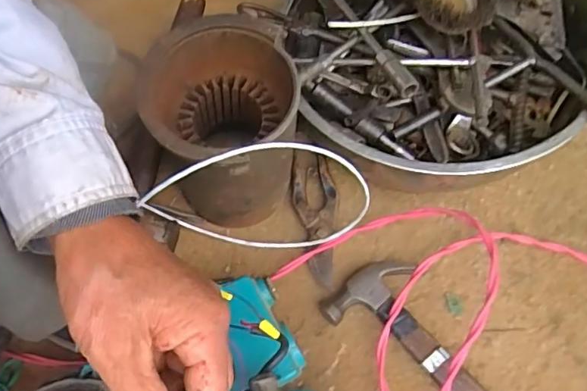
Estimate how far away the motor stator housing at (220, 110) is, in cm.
51.2
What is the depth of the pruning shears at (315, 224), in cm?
56.1
